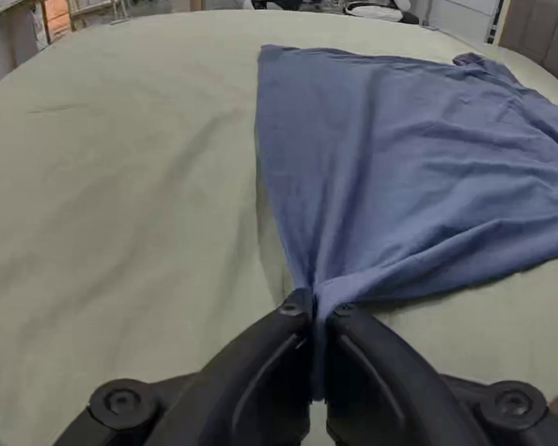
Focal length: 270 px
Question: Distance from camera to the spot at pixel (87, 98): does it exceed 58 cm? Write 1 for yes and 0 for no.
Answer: 0

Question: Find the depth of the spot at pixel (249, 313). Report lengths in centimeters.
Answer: Approximately 14.6 cm

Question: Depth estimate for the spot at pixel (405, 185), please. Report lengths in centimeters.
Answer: Approximately 19.0 cm

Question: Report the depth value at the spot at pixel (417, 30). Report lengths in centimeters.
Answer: Approximately 72.6 cm

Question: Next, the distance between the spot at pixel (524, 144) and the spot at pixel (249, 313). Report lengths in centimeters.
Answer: Approximately 36.0 cm

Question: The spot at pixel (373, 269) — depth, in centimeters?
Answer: Approximately 14.3 cm

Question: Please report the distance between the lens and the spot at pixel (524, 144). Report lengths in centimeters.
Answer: Approximately 23.6 cm

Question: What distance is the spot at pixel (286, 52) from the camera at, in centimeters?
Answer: Approximately 39.0 cm

